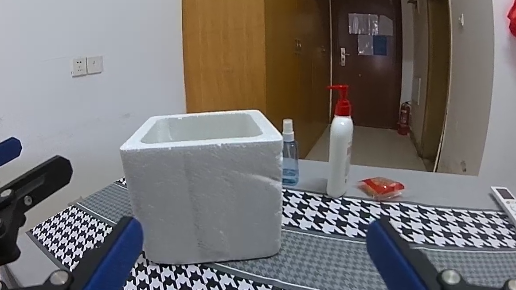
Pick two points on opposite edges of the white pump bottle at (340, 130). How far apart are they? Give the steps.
Real size ≈ 19.9 cm
Edge pixels: (338, 197), (342, 84)
Size in the image = √((342 - 338)² + (197 - 84)²) = 113 px
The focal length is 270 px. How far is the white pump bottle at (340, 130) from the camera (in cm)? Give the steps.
Distance = focal length · real size / size in the image = 270 · 19.9 / 113 = 47.5 cm
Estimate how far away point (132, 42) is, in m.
1.302
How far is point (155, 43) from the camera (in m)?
1.466
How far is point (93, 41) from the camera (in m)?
1.076
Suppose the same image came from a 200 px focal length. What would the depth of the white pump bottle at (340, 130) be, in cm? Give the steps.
Distance = focal length · real size / size in the image = 200 · 19.9 / 113 = 35.2 cm
